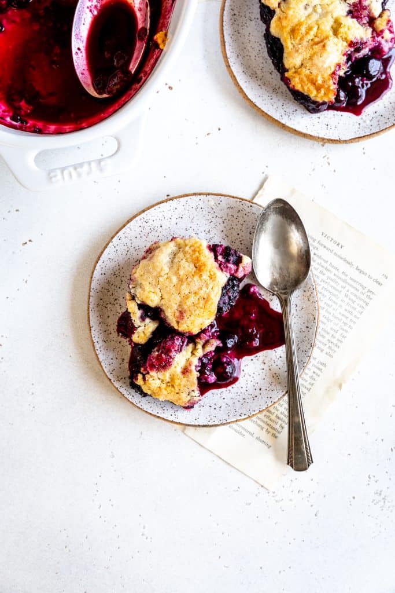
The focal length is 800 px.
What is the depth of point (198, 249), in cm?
56.2
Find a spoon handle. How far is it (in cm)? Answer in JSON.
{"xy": [294, 397], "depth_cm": 57.8}
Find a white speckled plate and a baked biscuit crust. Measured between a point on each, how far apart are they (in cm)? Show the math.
White speckled plate: pixel (211, 229), depth ≈ 59.0 cm
Baked biscuit crust: pixel (180, 283), depth ≈ 56.0 cm
Gap across the image ≈ 4.6 cm
Depth gap = 59.0 − 56.0 = 3.0 cm
Total distance = √(gap across the image² + depth gap²) = √(4.6² + 3.0²) = 5.5 cm
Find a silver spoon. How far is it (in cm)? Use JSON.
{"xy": [283, 279], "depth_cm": 58.6}
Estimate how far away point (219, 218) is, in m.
0.589
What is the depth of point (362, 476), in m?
0.623
